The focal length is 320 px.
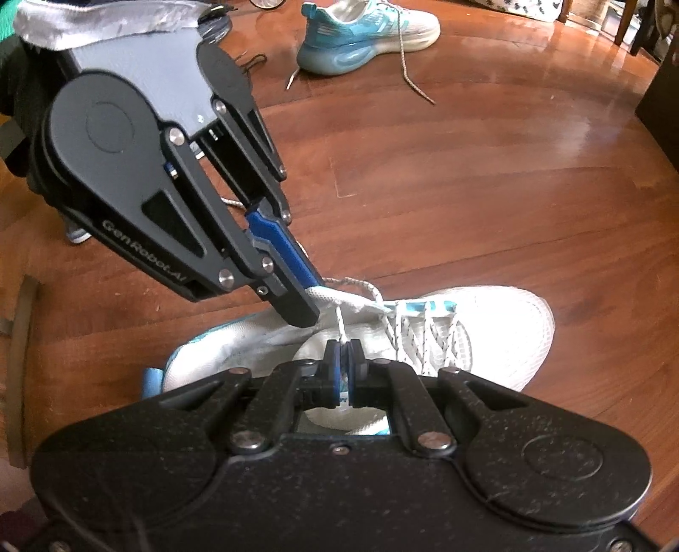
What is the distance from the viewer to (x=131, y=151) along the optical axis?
75 mm

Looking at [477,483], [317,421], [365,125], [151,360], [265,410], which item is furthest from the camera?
[365,125]

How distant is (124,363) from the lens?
25.3cm

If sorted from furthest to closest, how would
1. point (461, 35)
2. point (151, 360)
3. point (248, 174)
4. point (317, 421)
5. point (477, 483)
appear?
point (461, 35), point (151, 360), point (317, 421), point (248, 174), point (477, 483)

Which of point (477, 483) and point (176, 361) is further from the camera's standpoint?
point (176, 361)

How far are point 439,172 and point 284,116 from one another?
20.6 centimetres

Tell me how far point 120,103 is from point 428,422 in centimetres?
12.5

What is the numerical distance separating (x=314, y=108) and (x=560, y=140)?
1.118 ft

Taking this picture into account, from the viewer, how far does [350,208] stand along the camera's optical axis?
11.85 inches

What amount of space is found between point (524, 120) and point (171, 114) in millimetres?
432

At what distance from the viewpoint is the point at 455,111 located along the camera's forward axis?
353mm

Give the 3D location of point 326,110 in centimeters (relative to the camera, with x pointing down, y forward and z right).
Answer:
(-20.8, 36.3, -1.9)

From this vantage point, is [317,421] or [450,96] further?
[450,96]

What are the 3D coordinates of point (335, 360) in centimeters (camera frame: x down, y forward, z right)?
(3.1, 11.2, -0.2)

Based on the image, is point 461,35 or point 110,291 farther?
point 461,35

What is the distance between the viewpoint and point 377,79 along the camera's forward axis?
386 mm

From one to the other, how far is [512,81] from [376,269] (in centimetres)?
40.8

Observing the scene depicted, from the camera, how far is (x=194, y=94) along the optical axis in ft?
0.353

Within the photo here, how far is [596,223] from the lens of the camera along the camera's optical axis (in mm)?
278

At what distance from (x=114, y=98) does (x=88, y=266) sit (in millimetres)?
340

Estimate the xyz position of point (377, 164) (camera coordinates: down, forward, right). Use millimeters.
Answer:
(-117, 321, 39)

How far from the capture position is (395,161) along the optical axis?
32.1cm

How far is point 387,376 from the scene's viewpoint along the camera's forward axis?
0.095 m
